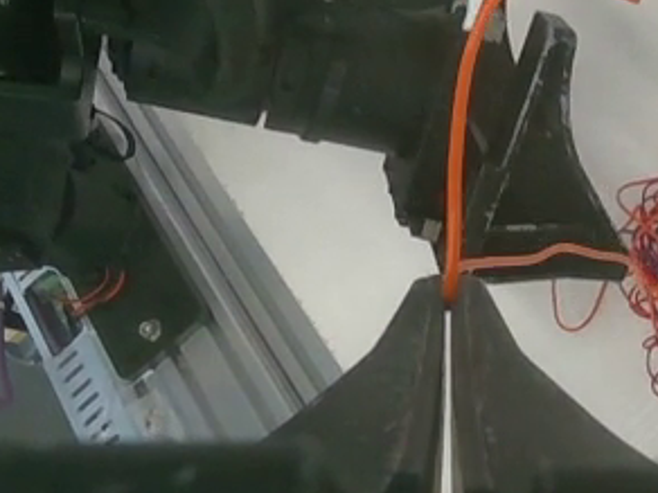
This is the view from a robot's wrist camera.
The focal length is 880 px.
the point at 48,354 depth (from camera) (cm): 62
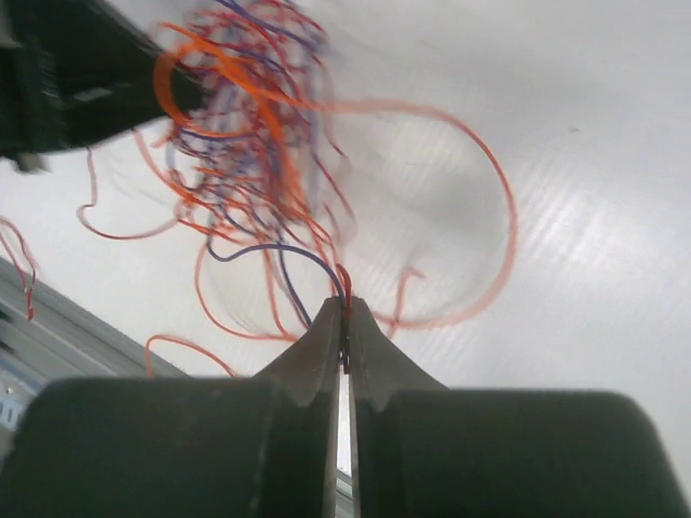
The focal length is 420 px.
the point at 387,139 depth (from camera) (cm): 24
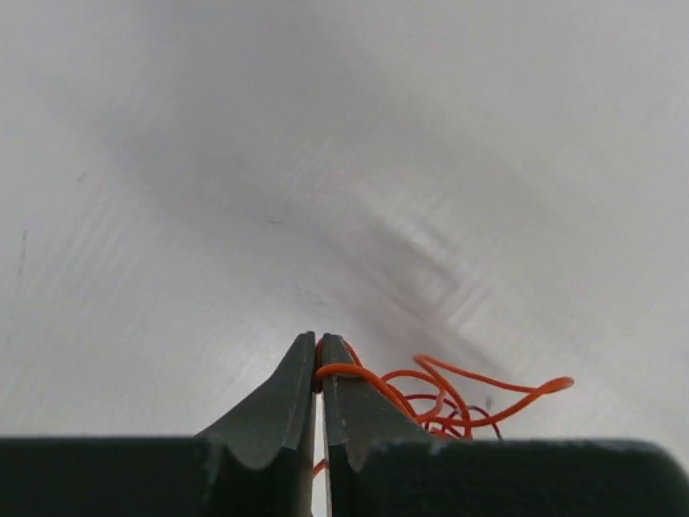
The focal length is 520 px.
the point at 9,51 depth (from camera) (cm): 16
